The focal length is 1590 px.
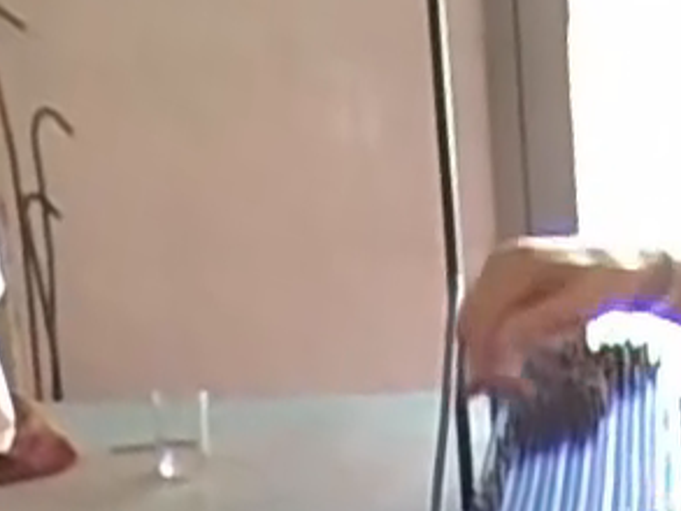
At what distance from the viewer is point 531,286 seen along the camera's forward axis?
3.283 ft

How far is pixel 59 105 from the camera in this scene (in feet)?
7.348

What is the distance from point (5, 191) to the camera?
2570 mm

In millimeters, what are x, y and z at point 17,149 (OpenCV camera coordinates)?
(-497, -163, 2431)

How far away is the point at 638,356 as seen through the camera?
150.3cm

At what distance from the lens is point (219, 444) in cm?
152.7

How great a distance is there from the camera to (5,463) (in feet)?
5.183

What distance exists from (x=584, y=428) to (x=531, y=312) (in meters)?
0.304

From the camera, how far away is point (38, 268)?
2336 millimetres

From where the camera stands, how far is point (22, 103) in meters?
2.254

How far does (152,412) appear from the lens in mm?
1609

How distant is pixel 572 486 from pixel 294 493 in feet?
1.156

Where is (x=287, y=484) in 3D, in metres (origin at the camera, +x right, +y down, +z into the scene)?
(-0.052, 0.224, 1.557)

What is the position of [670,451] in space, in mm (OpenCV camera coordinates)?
(321, 192, 1579)

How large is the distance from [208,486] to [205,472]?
20mm
